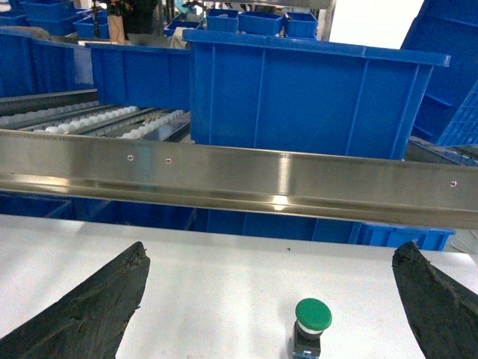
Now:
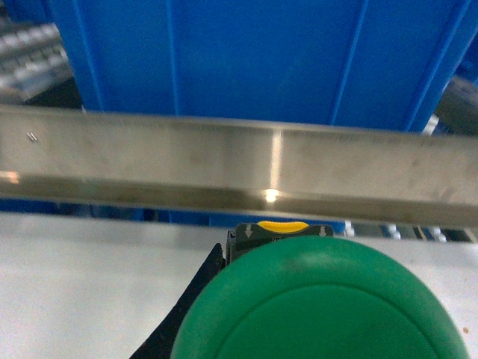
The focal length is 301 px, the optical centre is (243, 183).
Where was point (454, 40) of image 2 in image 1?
[409, 114]
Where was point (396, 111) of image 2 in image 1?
[382, 152]
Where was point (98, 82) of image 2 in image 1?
[210, 131]
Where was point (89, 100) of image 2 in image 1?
[201, 141]
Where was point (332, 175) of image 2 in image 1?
[347, 188]
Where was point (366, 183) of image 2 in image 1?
[368, 195]
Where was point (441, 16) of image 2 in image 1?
[400, 102]
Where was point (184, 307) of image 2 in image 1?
on the gripper
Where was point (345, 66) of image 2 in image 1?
[351, 126]
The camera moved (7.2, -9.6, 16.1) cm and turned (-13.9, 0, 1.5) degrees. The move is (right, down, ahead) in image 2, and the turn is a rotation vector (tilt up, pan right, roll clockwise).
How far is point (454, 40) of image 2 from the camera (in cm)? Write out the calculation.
Match in image 1: (409, 114)
Lens distortion: small
Without the rotation = (409, 114) rotated by (13.9, 0, -1.5) degrees = (422, 26)
Disparity in x = 422 - 454 = -32 px
Pixels from centre = 422 - 243 = 179 px
Depth = (focal length * move right - pixels from centre * move ahead) / disparity = (301 * 7.2 - 179 * 16.1) / (-32) = (2167.2 - 2881.9) / (-32) = -714.7 / (-32) = 22.3 cm
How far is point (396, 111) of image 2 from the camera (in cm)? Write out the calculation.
Match in image 1: (382, 152)
Lens distortion: small
Without the rotation = (382, 152) rotated by (13.9, 0, -1.5) degrees = (388, 71)
Disparity in y = 71 - 111 = -40 px
Pixels from centre = 71 - 183 = -112 px
Depth = (focal length * move down - pixels from centre * move ahead) / disparity = (301 * (-9.6) - (-112) * 16.1) / (-40) = (-2889.6 - (-1803.2)) / (-40) = -1086.4 / (-40) = 27.2 cm
